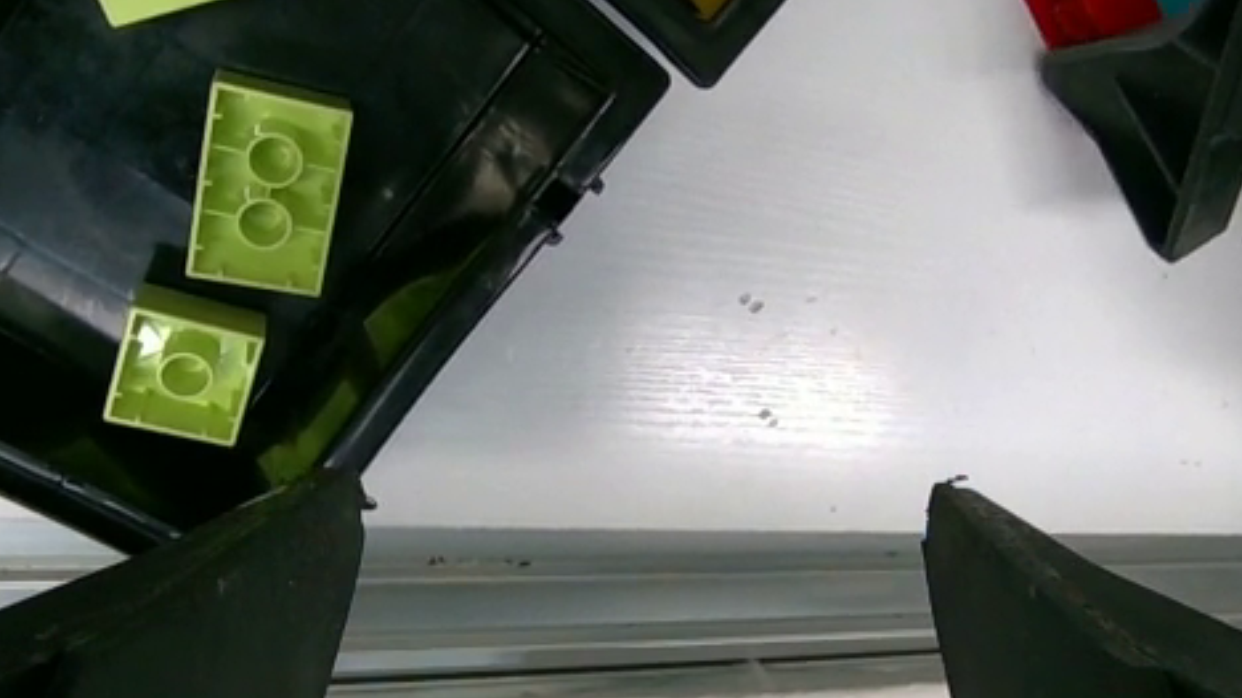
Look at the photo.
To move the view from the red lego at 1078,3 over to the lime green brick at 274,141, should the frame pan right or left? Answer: left
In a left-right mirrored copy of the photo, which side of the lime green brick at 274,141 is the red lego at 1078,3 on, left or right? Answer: left
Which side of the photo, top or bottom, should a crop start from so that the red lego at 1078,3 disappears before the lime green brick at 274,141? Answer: top
